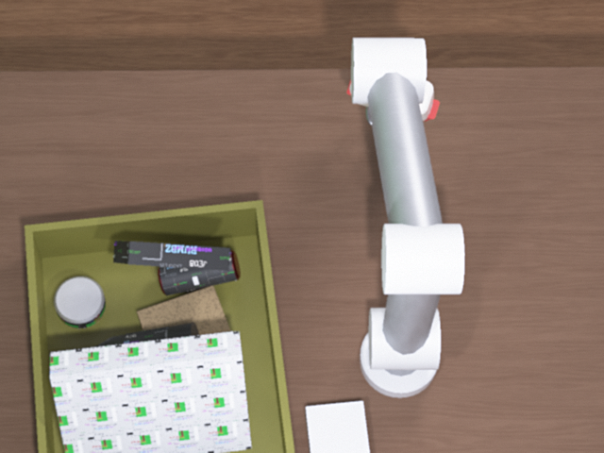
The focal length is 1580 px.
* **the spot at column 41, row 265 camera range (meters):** 2.73
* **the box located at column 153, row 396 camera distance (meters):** 2.44
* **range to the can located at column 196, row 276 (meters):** 2.66
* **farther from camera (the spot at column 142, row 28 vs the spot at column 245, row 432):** spot at column 142, row 28
